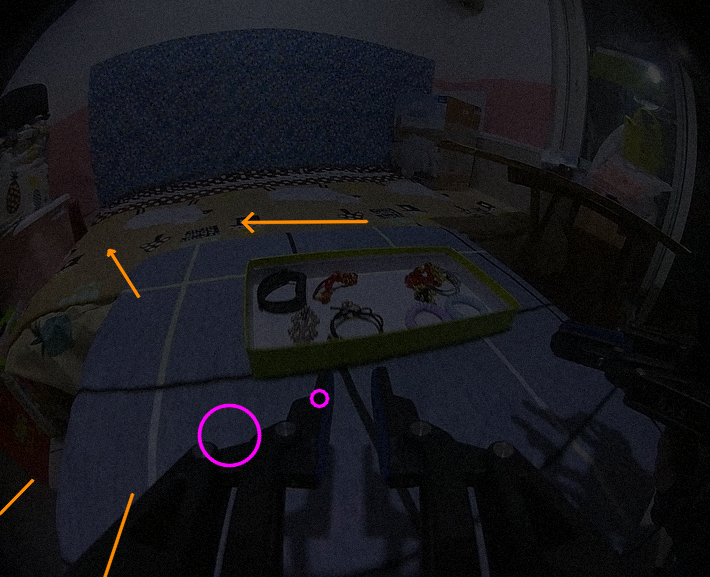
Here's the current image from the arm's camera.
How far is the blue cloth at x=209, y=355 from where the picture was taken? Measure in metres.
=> 0.216 m
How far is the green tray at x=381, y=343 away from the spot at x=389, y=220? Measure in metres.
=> 0.614 m
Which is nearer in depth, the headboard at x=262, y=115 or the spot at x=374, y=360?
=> The spot at x=374, y=360
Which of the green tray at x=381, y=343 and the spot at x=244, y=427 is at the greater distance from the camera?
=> The green tray at x=381, y=343
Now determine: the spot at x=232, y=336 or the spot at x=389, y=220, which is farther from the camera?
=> The spot at x=389, y=220
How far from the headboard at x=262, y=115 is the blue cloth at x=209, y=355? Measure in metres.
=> 1.326 m
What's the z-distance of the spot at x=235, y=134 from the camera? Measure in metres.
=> 1.059 m
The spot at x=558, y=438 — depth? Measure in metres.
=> 0.160 m
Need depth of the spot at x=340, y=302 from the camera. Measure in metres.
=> 0.295 m
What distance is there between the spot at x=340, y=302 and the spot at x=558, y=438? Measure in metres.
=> 0.257 m
